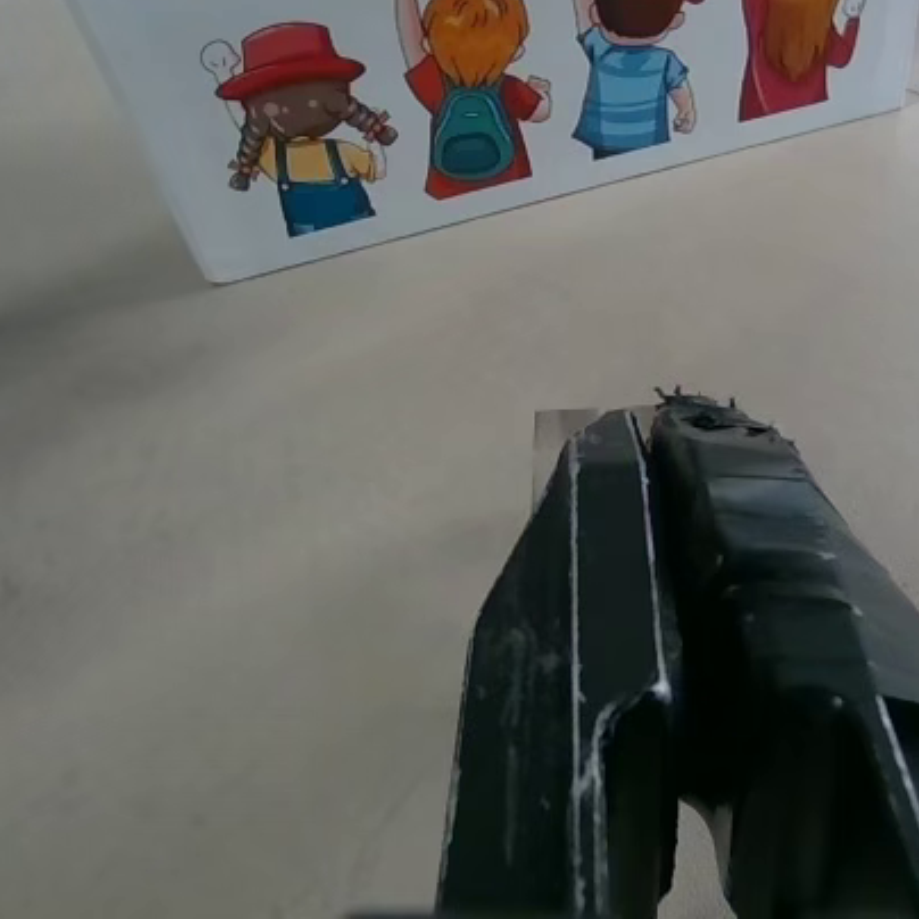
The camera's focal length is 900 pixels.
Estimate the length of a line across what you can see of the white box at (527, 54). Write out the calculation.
True size ≈ 17.7 cm
Edges: (98, 54), (911, 54)
Size in the image = 911 - 98 = 813 px
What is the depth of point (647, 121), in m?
0.205
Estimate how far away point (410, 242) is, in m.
0.204
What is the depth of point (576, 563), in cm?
6.7
